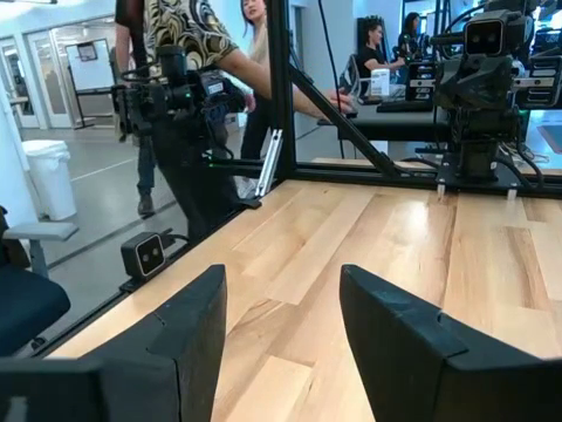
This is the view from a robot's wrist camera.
[request] Seen from the camera, which is farther off, the table at (349, 252) or point (124, 321)?
[reply] The table at (349, 252).
[request] Need depth of point (32, 102) from the camera.
[reply] Approx. 4087 millimetres.
[request] Find the real distance, not the image one, between the table at (349, 252) and point (94, 185).
[reply] Approx. 3706 millimetres.
[request] Tell me the distance between the camera and point (40, 232).
[reply] Approx. 1240 millimetres.
[request] Is point (371, 392) more than 200 millimetres from where the picture was taken? Return a boolean.
[reply] False
[request] What distance separates point (94, 185) from the camera?
[reply] Approx. 3658 millimetres.
